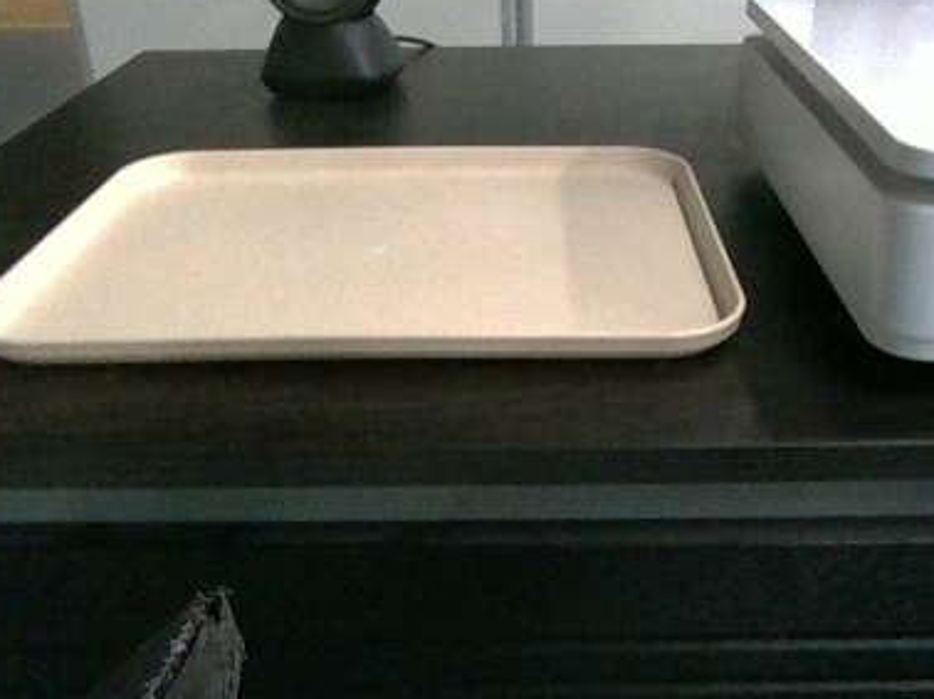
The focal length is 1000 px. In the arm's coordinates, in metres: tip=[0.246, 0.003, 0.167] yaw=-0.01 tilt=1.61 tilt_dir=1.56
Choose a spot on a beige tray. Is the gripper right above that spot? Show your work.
Beige tray: pixel (352, 248)
Going straight down, the gripper lands: below the picture
Offset right in the picture ≈ -0.098 m
Offset up in the picture ≈ 0.368 m
Picture right, in the arm's axes = (cos(yaw), sin(yaw)) = (cos(-0.01), sin(-0.01)) = (1.000, -0.010)
Picture up, in the arm's axes = (-sin(yaw), cos(yaw)) = (0.010, 1.000)
Move = offset right × picture right + offset up × picture up = -0.098 × (1.000, -0.010) + 0.368 × (0.010, 1.000) = (-0.094, 0.369) m
New position = tip + move = (0.246, 0.003) + (-0.094, 0.369) = (0.152, 0.372) m
Length of the move = √((-0.094)² + 0.369²) = 0.381 m
Lined up (within 0.02 m)? 0.381 ≥ 0.02, so no
